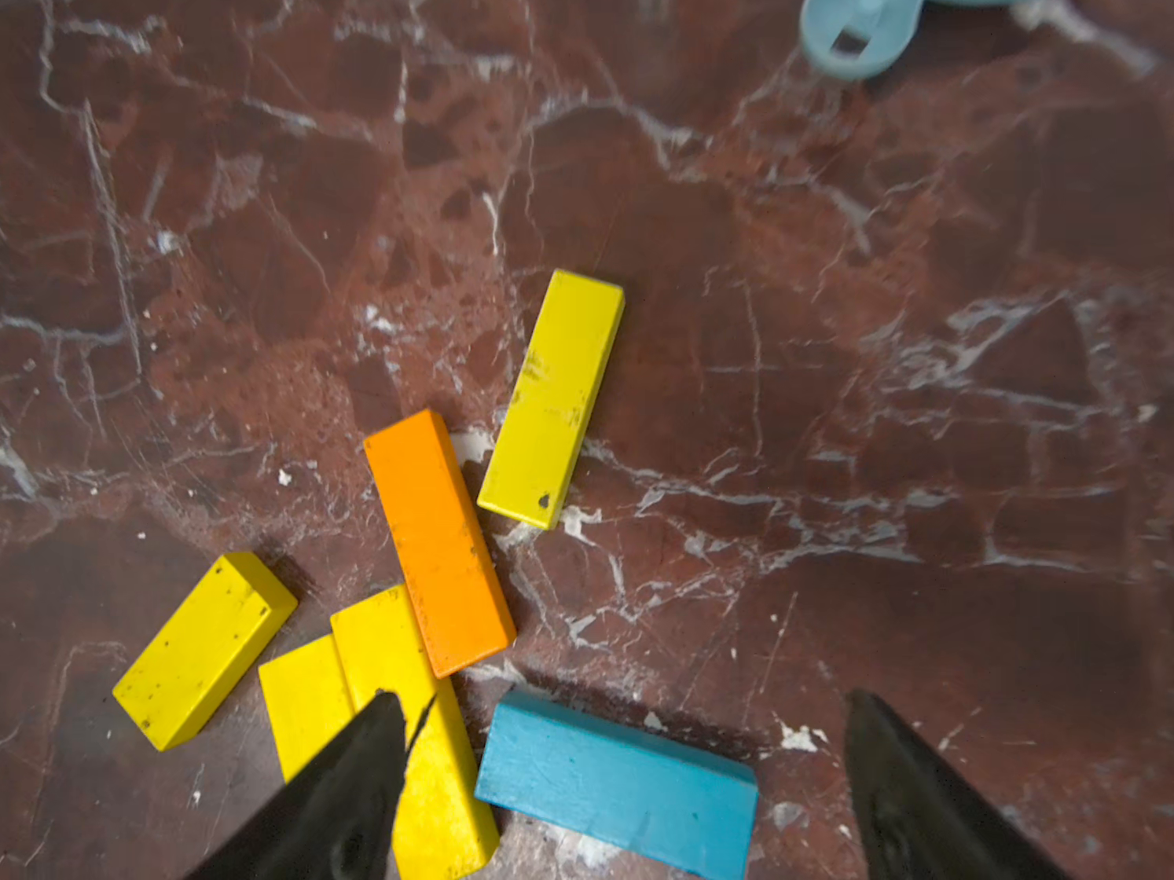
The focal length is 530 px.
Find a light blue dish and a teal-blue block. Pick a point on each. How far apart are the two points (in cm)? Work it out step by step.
Light blue dish: pixel (863, 9), depth ≈ 18.9 cm
Teal-blue block: pixel (620, 779), depth ≈ 17.4 cm
Gap across the image ≈ 26.0 cm
Depth gap = 18.9 - 17.4 = 1.5 cm
Total distance = √(gap across the image² + depth gap²) = √(26.0² + 1.5²) = 26.0 cm
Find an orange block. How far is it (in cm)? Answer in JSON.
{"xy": [440, 542], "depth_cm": 19.5}
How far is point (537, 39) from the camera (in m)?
0.245
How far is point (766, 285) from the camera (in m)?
0.214
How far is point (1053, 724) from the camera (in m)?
0.178
